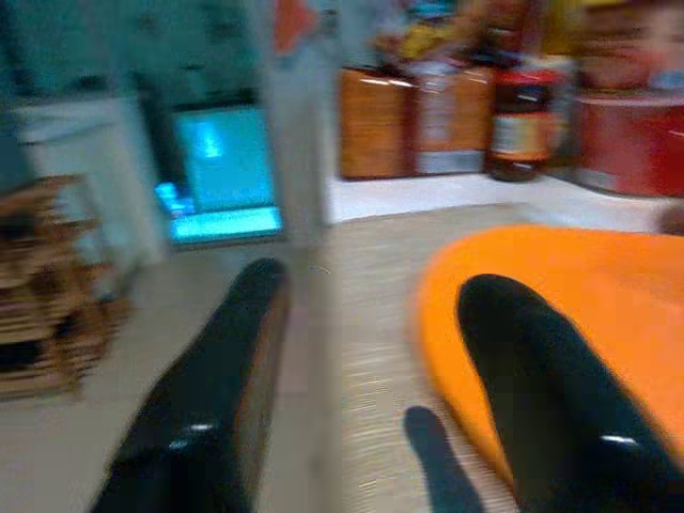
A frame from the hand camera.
Would point (x=438, y=237) be more than 53 cm from the camera in this shot? (yes/no)
no
Give me the range from the camera to point (x=490, y=119). No need to be exact.
approximately 46 cm
Is the distance from the camera to point (x=602, y=92) greater than the distance to point (x=496, y=344)? (yes/no)
yes
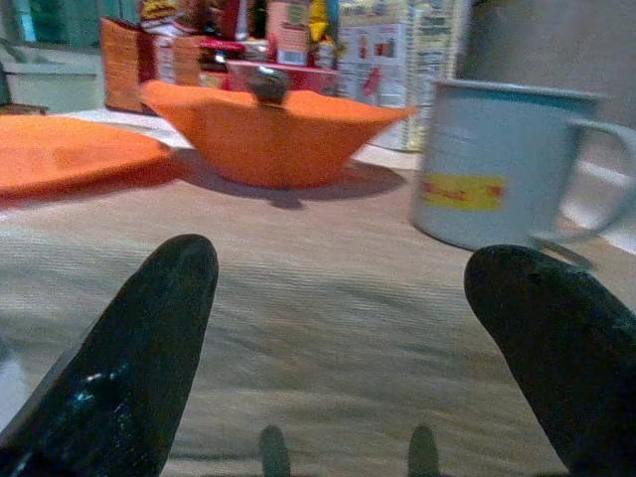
Would point (x=324, y=394) be more than 40 cm from the camera in this shot? (yes/no)
no
Give me the range from the camera to point (x=294, y=43). No need to be exact.
approximately 46 cm
Is the distance from the camera to point (x=366, y=303) greater than the distance to point (x=564, y=284)? (yes/no)
yes
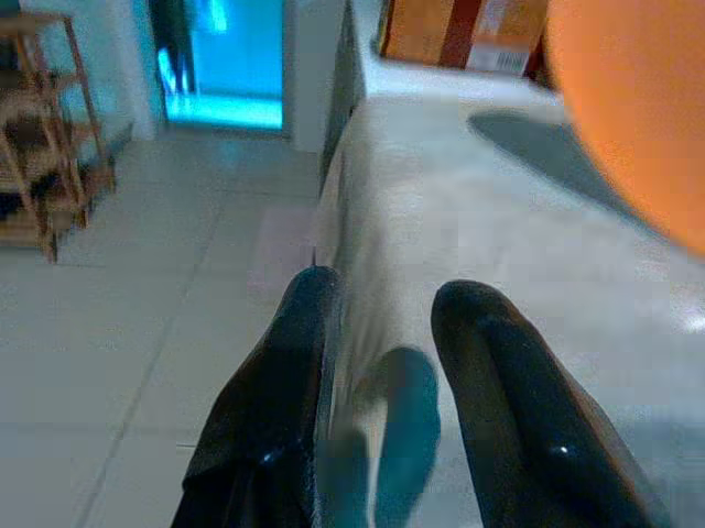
Would point (x=476, y=179) be more than 20 cm from the camera in this shot? (yes/no)
yes
Give me the range from the camera to point (x=373, y=277). No need to be exact.
approximately 19 cm
Is the distance from the camera to point (x=454, y=184) greater than the distance to point (x=674, y=345)? (yes/no)
yes
